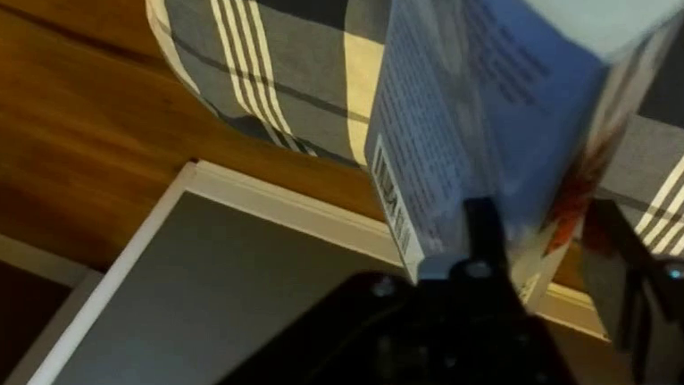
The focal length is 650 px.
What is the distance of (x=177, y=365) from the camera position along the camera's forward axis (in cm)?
165.8

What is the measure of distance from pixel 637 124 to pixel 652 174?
43 millimetres

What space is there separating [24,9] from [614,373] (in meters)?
1.713

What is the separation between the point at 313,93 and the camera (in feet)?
1.549

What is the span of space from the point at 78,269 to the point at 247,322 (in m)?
1.598

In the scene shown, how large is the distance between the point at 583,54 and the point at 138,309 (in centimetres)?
172.7

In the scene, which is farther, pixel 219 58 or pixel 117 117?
pixel 117 117

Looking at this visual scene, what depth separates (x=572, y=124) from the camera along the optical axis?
0.411 feet

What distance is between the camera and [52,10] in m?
1.636

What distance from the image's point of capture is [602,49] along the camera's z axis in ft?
0.355

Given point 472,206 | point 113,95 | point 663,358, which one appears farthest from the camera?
point 113,95

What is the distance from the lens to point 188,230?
1.822 meters

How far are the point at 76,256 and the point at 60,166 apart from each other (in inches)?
29.35

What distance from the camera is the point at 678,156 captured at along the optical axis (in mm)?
375

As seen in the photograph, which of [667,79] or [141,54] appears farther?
[141,54]

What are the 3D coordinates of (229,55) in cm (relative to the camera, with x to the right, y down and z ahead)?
(-7.9, -9.9, 48.2)

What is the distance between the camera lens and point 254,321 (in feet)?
5.599

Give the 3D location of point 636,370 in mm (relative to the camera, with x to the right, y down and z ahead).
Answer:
(57, 35, 123)

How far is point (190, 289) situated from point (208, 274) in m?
0.058

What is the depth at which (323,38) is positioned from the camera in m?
0.420

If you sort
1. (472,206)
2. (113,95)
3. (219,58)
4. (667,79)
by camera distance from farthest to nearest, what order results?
(113,95)
(219,58)
(667,79)
(472,206)

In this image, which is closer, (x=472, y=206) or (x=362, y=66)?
(x=472, y=206)

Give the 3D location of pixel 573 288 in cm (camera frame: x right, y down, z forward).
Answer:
(61.6, 25.8, 169.1)
